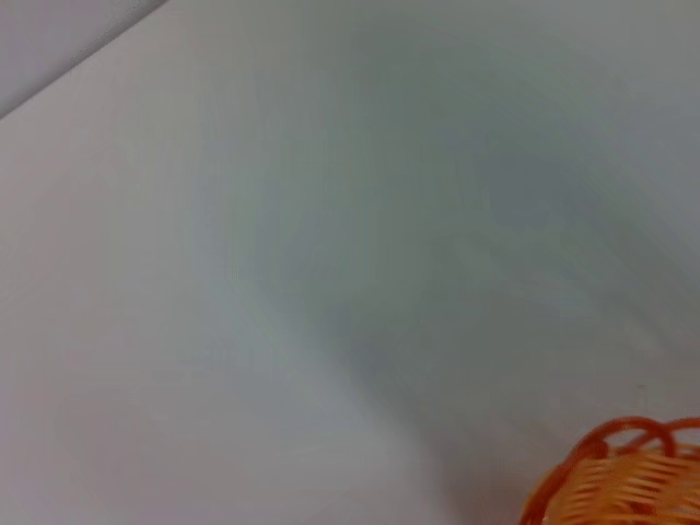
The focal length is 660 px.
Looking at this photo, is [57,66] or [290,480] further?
[57,66]

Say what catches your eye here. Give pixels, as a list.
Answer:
- basket (626, 481)

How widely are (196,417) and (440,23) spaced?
212 mm

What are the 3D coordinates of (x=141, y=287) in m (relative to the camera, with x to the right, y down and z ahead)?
(-0.082, 0.009, 0.274)

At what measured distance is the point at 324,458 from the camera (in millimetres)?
255

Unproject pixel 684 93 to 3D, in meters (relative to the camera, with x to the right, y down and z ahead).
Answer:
(0.160, -0.081, 0.315)

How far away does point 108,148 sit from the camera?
292 millimetres

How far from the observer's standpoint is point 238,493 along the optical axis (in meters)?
0.25

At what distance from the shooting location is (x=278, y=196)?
28.8 cm

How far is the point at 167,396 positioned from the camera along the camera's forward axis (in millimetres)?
261

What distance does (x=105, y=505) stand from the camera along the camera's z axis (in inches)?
9.78

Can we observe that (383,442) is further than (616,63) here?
No

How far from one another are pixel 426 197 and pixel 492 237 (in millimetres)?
34

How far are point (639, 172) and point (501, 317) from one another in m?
0.10

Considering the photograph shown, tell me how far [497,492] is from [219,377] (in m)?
0.12

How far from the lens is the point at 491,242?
0.29 metres

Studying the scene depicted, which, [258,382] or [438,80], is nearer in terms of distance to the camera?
[258,382]

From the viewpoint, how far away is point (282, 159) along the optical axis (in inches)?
11.57
